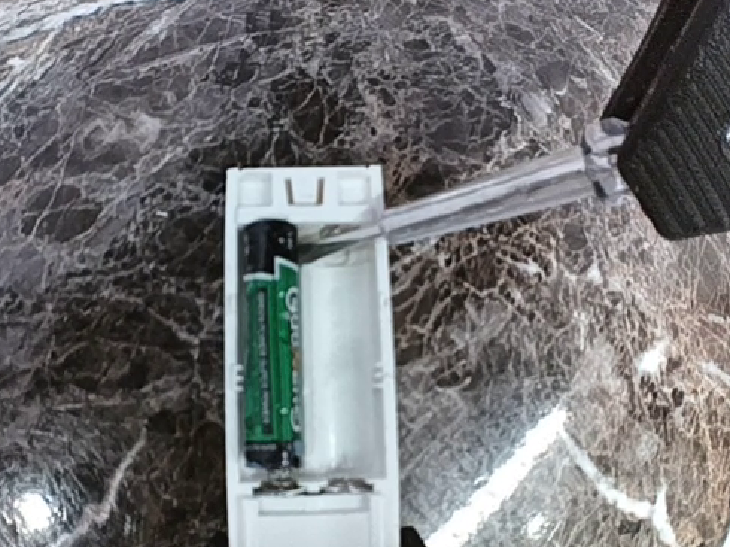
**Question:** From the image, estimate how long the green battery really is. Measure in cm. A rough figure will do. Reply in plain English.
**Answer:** 4 cm.

